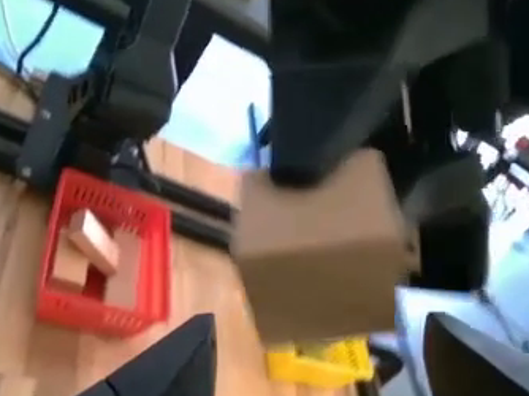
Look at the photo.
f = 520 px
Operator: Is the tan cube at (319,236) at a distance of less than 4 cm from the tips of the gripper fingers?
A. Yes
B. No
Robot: A
